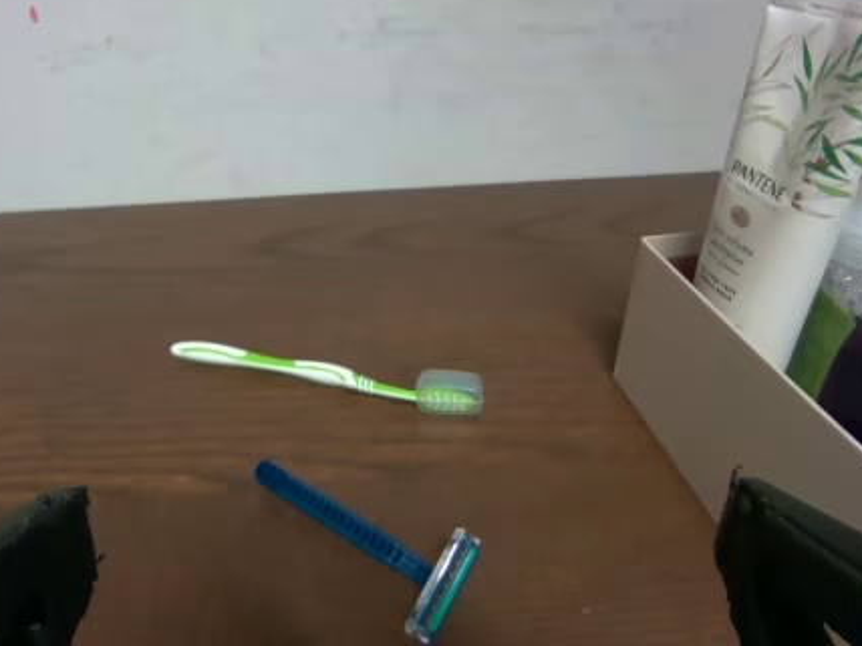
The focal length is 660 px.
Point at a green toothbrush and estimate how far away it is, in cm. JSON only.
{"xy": [450, 391], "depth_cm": 35.5}
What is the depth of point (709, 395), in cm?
28.8
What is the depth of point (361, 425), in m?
0.350
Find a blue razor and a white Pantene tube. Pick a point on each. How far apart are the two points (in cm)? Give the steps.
Blue razor: at (440, 578), depth ~ 25.8 cm
White Pantene tube: at (838, 45), depth ~ 23.4 cm
Gap in the image plane ~ 24.8 cm
Depth gap = 25.8 - 23.4 = 2.4 cm
Straight-line distance = sqrt(gap in the image plane**2 + depth gap**2) = sqrt(24.8**2 + 2.4**2) = 24.9 cm
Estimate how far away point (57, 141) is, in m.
0.560
